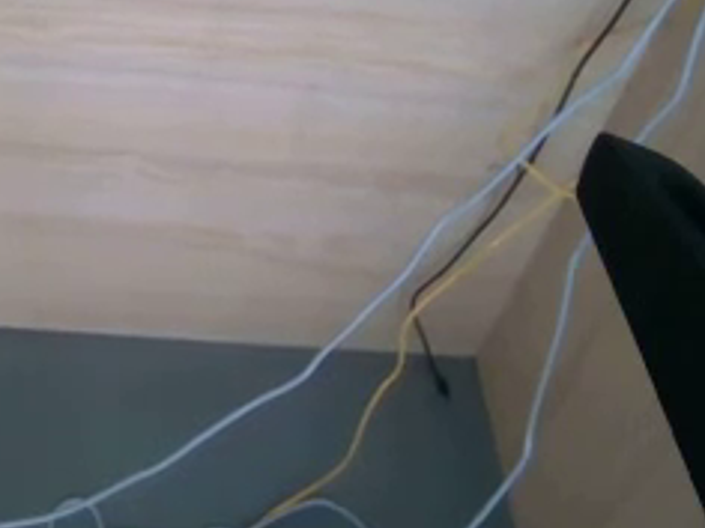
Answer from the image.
Estimate the camera's range to the surface at [479, 204].
=> 1.19 m
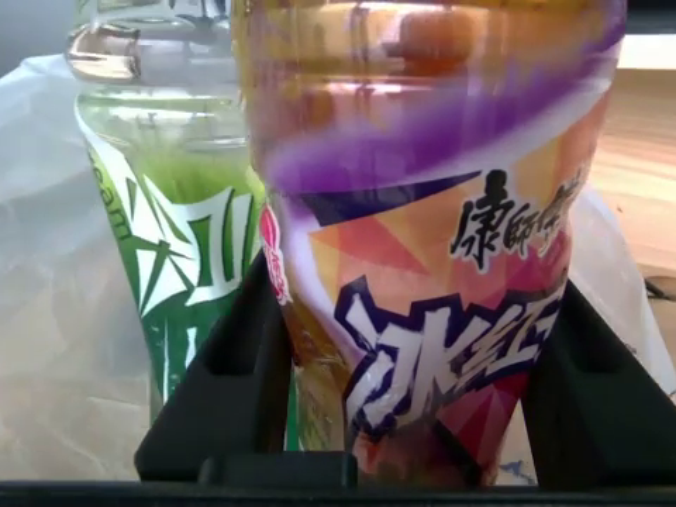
Estimate the camera's range to the surface at [40, 237].
=> 0.23 m
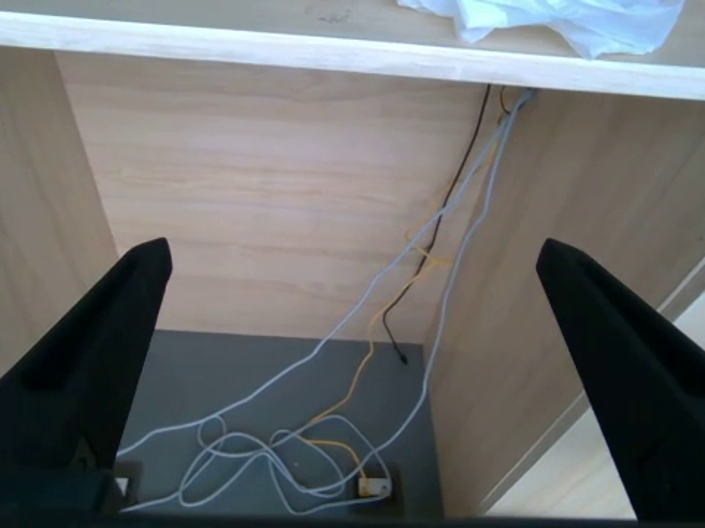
Estimate the camera's range to the surface at [460, 241].
=> 1.07 m
